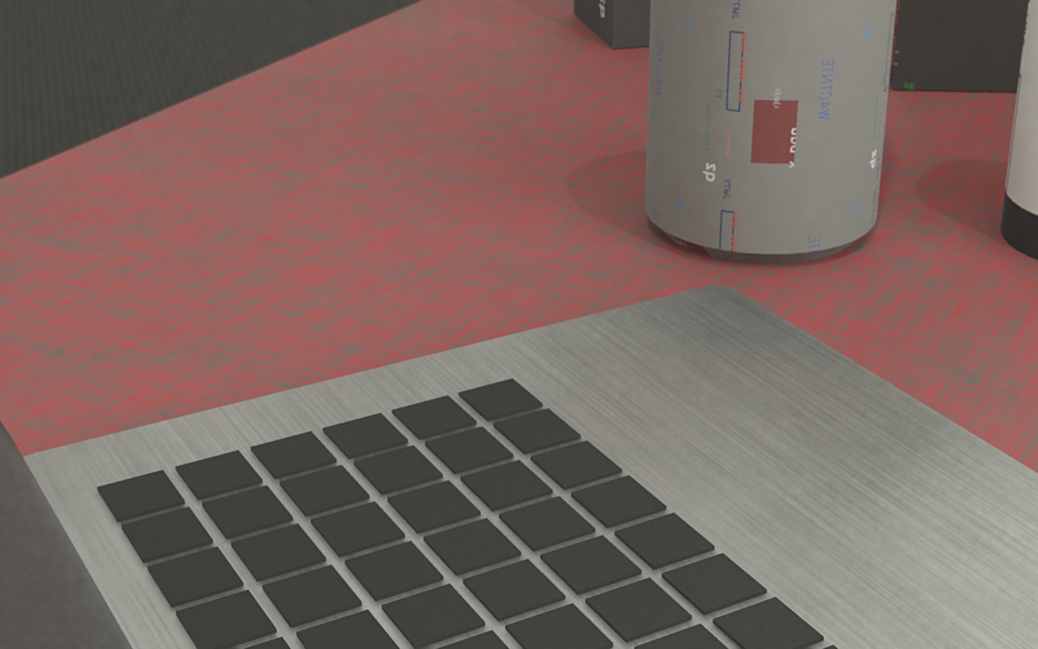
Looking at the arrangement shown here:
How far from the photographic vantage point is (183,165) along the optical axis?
0.625 metres

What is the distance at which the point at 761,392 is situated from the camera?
43.3 cm

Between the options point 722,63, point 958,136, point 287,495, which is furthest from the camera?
point 958,136

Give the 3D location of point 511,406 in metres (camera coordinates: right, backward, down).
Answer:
(-0.002, -0.424, 0.021)

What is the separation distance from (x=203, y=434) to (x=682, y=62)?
0.648 ft

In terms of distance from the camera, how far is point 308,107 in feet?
2.249

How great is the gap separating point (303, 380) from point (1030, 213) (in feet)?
0.790

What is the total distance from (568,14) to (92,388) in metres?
0.414

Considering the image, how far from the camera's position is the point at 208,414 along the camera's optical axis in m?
0.424

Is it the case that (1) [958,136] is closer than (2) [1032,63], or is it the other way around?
(2) [1032,63]

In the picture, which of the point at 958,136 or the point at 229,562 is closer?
the point at 229,562

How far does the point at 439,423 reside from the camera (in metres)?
0.417

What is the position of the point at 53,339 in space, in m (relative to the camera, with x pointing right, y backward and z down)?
(-0.137, -0.491, 0.004)

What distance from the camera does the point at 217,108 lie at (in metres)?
0.685

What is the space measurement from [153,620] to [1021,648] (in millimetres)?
176

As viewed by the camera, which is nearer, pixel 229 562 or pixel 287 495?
pixel 229 562

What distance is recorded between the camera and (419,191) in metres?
0.599

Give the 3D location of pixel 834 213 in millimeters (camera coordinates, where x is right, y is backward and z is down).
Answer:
(100, -529, -35)

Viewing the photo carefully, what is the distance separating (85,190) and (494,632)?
12.73 inches

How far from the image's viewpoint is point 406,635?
1.107ft

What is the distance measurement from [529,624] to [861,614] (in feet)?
0.226

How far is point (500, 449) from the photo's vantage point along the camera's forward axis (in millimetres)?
405

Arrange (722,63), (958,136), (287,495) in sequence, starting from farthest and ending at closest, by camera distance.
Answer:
1. (958,136)
2. (722,63)
3. (287,495)
